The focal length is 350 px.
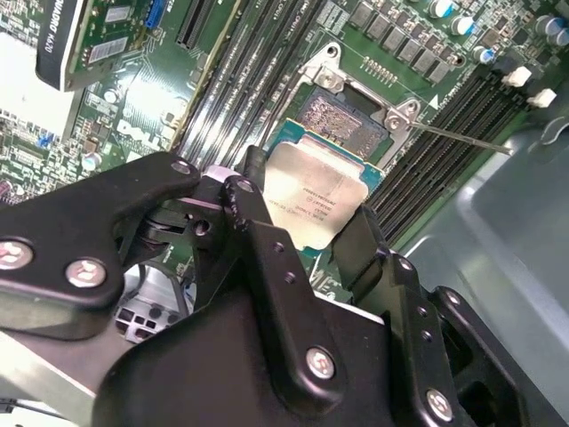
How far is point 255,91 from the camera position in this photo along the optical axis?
7.74 inches

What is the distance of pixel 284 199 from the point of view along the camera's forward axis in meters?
0.145

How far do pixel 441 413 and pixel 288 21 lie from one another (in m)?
0.178

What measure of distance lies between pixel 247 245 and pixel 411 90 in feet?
0.518

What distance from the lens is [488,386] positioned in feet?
0.292

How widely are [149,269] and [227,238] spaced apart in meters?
0.208

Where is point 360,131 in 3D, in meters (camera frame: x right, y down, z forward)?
(0.045, -0.047, 0.207)

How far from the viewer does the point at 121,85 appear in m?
0.196

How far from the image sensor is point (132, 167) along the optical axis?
93mm

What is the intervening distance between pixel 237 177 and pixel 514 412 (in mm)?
97

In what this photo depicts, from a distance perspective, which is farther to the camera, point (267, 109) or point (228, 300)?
point (267, 109)

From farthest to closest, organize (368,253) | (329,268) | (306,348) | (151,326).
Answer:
(151,326)
(329,268)
(368,253)
(306,348)

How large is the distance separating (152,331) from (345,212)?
0.744 ft

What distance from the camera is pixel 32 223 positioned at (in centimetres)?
6.3

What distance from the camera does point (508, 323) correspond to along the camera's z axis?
16.4 centimetres

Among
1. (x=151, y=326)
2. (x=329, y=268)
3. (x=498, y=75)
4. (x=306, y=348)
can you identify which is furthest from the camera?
(x=151, y=326)

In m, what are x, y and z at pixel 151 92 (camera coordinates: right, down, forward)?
(-0.075, -0.067, 0.199)

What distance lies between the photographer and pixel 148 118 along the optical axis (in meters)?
0.206

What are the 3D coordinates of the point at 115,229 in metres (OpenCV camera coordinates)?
(-0.036, 0.004, 0.075)

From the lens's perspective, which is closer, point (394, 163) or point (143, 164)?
point (143, 164)

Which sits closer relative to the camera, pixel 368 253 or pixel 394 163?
pixel 368 253

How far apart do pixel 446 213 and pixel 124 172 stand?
0.683ft

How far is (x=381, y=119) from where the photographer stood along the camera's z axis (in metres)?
0.205
